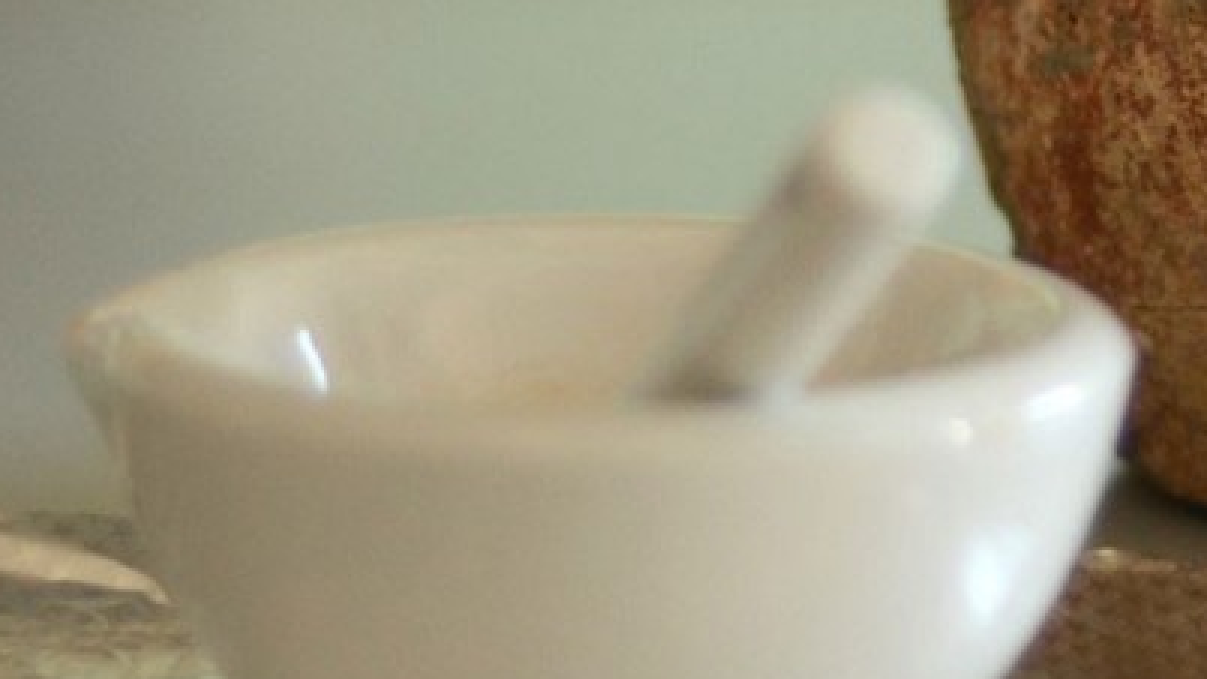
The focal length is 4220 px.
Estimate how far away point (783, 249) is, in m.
0.45
